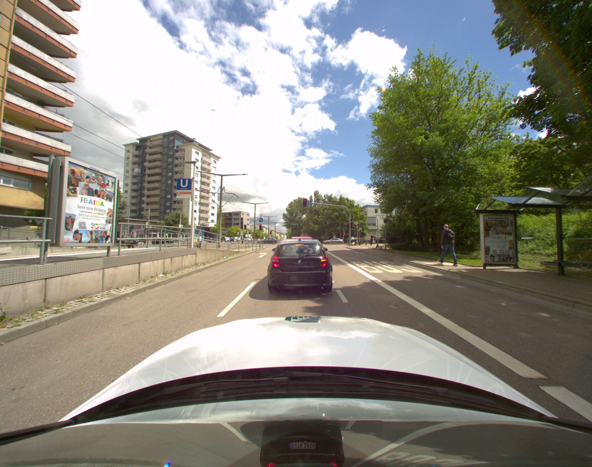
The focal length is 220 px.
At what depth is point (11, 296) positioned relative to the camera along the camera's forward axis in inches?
147

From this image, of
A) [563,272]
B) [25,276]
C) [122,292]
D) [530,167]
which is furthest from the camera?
[530,167]

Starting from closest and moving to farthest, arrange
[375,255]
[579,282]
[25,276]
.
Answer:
[25,276] → [579,282] → [375,255]

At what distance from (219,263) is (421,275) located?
9345mm

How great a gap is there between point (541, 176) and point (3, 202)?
171ft

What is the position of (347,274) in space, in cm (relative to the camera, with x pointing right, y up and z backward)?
(178, -159, -838)

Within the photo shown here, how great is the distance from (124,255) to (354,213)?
54382mm

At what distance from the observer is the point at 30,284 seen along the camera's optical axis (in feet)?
13.1

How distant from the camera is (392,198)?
14.9 meters

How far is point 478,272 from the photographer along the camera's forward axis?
25.2ft

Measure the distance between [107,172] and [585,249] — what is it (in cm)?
1879

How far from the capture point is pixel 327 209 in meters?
61.1

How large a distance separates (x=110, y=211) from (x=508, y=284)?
1071cm

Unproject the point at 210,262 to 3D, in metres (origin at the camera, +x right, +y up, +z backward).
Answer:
(-4.56, -1.53, -11.20)

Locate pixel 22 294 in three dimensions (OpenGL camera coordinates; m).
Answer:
(-4.88, -1.08, -3.89)

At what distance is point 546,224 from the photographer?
1340 cm

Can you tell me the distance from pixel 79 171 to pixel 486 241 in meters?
13.3

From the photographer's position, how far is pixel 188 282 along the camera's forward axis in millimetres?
7169

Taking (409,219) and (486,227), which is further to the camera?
(409,219)

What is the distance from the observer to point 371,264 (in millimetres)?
11215

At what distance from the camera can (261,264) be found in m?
11.6

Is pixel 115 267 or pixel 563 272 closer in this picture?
pixel 115 267

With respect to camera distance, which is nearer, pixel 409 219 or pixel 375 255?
pixel 375 255
